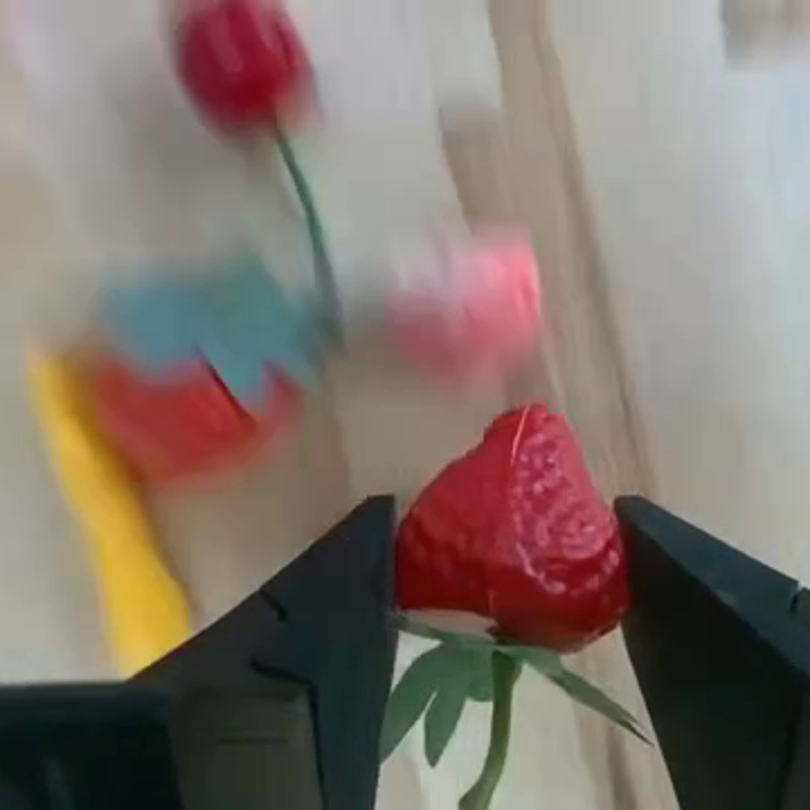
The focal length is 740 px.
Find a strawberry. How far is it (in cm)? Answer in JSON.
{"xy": [509, 541], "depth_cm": 9.0}
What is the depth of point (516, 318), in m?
0.123
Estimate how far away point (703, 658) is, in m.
0.077
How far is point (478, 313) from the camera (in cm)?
11.8
